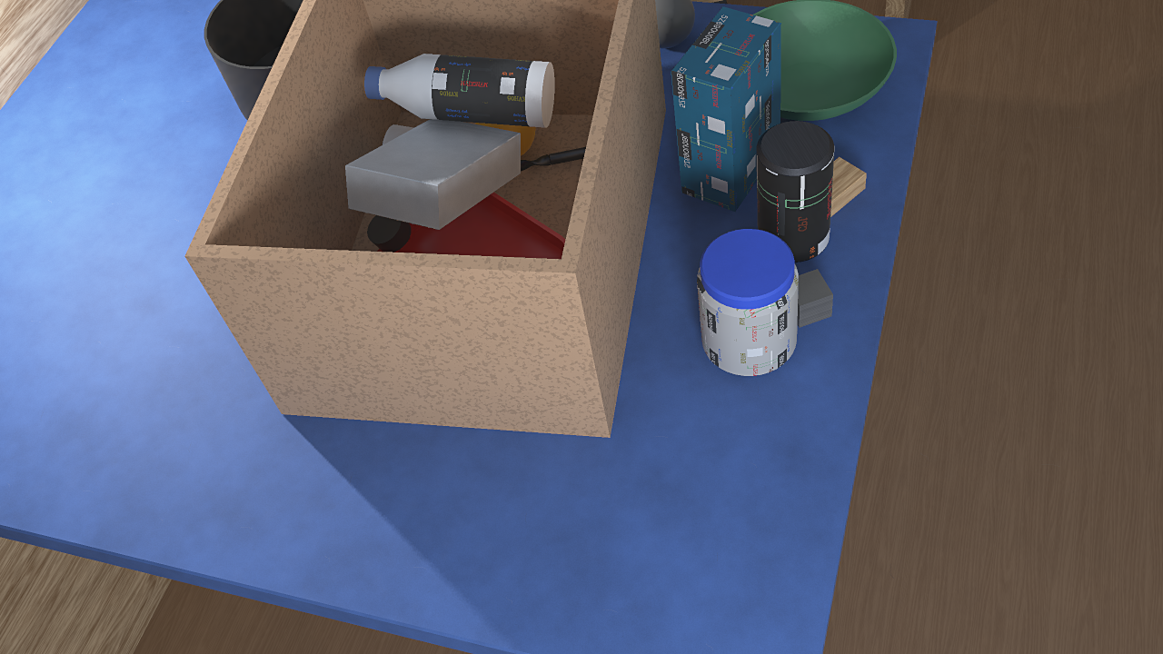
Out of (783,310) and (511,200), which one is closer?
(783,310)

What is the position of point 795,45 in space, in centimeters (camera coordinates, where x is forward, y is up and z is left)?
(124.9, 29.8, -22.7)

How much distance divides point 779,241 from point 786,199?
0.068 metres

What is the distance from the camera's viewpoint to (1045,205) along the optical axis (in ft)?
6.833

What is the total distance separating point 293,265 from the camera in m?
0.871

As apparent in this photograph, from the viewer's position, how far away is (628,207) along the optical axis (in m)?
1.028

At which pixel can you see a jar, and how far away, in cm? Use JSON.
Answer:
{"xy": [748, 302], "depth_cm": 93.5}

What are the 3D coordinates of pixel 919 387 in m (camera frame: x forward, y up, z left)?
(1.893, -0.097, -0.544)

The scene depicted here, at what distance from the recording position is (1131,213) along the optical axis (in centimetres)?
204.7

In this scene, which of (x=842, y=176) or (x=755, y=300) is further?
(x=842, y=176)

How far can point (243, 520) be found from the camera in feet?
3.272

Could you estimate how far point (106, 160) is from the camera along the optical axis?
4.262 ft

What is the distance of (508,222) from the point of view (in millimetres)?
1113

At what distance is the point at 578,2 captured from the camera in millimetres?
1119

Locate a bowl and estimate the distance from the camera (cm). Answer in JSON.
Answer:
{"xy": [830, 57], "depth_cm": 123.9}

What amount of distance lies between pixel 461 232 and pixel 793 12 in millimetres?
436

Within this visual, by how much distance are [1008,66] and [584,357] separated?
1.710 m

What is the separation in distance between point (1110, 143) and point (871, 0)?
59.5 centimetres

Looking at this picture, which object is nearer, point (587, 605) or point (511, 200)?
point (587, 605)
